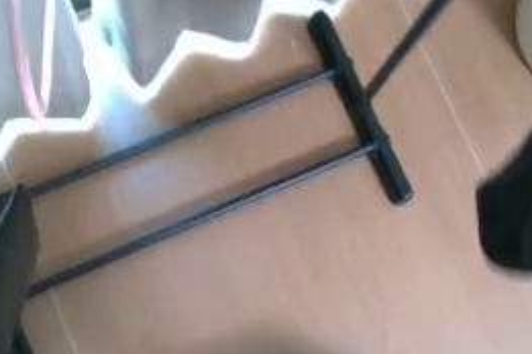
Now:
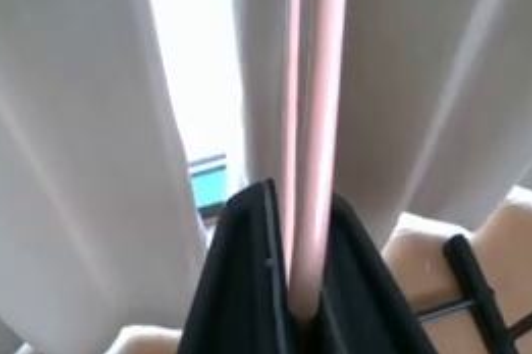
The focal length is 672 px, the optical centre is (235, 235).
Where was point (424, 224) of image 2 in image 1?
[289, 3]
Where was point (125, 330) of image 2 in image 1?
[8, 124]
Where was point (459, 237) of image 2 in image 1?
[320, 12]
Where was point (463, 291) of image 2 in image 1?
[325, 63]
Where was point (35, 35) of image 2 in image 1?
out of view
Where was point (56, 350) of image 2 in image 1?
out of view
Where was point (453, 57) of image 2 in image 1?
out of view
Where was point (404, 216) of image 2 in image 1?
out of view
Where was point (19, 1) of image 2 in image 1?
out of view
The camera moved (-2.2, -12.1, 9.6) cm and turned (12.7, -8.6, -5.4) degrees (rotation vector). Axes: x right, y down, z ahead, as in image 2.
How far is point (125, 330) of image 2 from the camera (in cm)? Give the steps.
In image 1: (8, 124)
Lens distortion: small
Without the rotation = (8, 124) rotated by (-12.7, 8.6, 5.4) degrees = (122, 260)
Shift in y = 260 - 330 = -70 px
Pixels from centre = 260 - 235 = 25 px
Depth = (focal length * move down - pixels from centre * move ahead) / shift = (672 * (-12.1) - 25 * 9.6) / (-70) = (-8131.2 - 240) / (-70) = -8371.2 / (-70) = 119.6 cm
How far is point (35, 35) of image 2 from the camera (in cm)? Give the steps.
In image 1: out of view, so can't triangulate
Depth by eye ~ 48.6 cm
